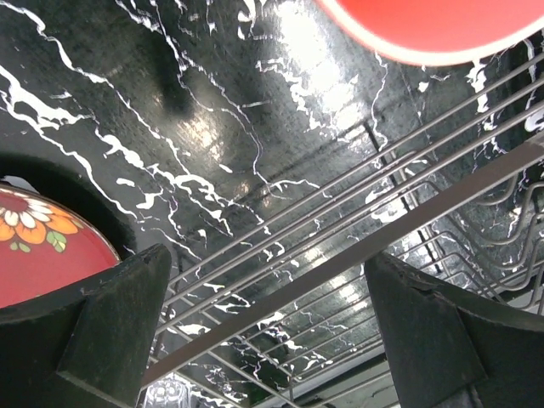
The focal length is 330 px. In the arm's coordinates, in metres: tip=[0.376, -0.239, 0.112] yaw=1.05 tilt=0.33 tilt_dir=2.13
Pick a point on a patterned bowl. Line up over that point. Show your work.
Patterned bowl: at (52, 250)
Going straight down, the gripper lands at: (248, 159)
Gap right in the image ≈ -0.147 m
Gap up in the image ≈ -0.062 m
Image right, in the arm's axes = (cos(yaw), sin(yaw)) = (cos(1.05), sin(1.05)) = (0.498, 0.867)
Image up, in the arm's axes = (-sin(yaw), cos(yaw)) = (-0.867, 0.498)
Move = gap right × image right + gap up × image up = -0.147 × (0.498, 0.867) + (-0.062) × (-0.867, 0.498) = (-0.019, -0.158) m
Target = tip + move = (0.376, -0.239) + (-0.019, -0.158) = (0.357, -0.397) m
Distance to move = √((-0.019)² + (-0.158)²) = 0.159 m
Already lined up (within 0.02 m)? 0.159 ≥ 0.02, so no
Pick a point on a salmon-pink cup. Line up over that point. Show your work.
Salmon-pink cup: at (435, 36)
Going straight down, the gripper lands at: (248, 159)
Gap right in the image ≈ 0.045 m
Gap up in the image ≈ 0.088 m
Image right, in the arm's axes = (cos(yaw), sin(yaw)) = (cos(1.05), sin(1.05)) = (0.498, 0.867)
Image up, in the arm's axes = (-sin(yaw), cos(yaw)) = (-0.867, 0.498)
Move = gap right × image right + gap up × image up = 0.045 × (0.498, 0.867) + 0.088 × (-0.867, 0.498) = (-0.054, 0.083) m
Target = tip + move = (0.376, -0.239) + (-0.054, 0.083) = (0.322, -0.156) m
Distance to move = √((-0.054)² + 0.083²) = 0.099 m
Already lined up (within 0.02 m)? 0.099 ≥ 0.02, so no
